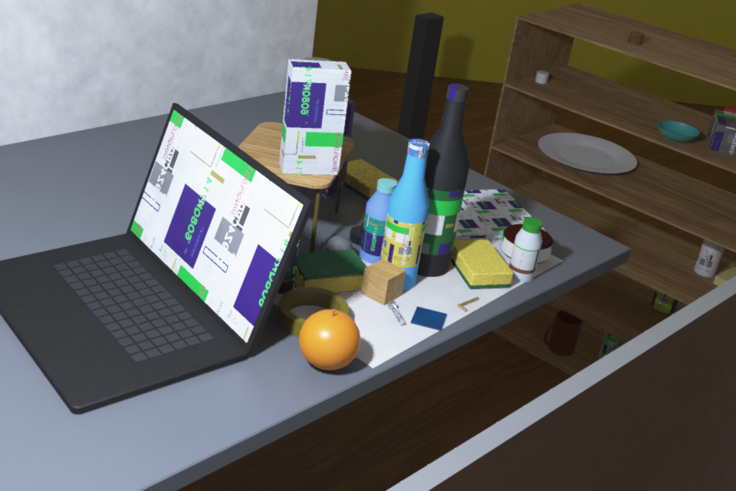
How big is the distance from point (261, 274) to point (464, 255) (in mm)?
405

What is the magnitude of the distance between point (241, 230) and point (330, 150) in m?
0.23

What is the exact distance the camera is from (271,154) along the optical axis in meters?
1.48

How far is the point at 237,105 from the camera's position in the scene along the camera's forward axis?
2.02 m

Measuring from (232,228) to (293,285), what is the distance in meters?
0.14

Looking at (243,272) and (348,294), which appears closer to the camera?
(243,272)

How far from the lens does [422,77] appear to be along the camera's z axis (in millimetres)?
3394

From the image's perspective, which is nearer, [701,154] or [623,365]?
[623,365]

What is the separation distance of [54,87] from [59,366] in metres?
0.75

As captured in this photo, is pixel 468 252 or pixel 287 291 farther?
pixel 468 252

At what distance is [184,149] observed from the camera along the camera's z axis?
1.37m

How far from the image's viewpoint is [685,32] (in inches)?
183.12

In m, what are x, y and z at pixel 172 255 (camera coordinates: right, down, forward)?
(-0.285, 0.015, 1.361)

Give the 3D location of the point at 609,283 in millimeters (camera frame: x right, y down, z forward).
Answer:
(684, 108, 2657)

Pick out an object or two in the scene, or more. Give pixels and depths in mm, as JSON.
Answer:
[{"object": "block", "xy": [382, 281], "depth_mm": 1372}, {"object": "bolt", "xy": [395, 311], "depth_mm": 1358}]

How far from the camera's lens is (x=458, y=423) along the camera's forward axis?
2.31 meters

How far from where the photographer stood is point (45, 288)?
1.29m

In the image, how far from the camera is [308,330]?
120.0cm
